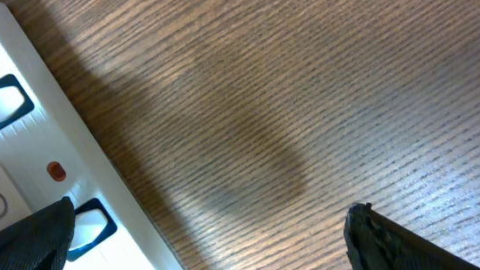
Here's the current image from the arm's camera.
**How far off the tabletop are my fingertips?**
0.024 meters

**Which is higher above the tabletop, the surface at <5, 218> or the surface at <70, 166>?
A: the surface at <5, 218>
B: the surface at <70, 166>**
A

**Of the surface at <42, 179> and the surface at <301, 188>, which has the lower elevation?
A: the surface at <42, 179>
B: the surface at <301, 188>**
B

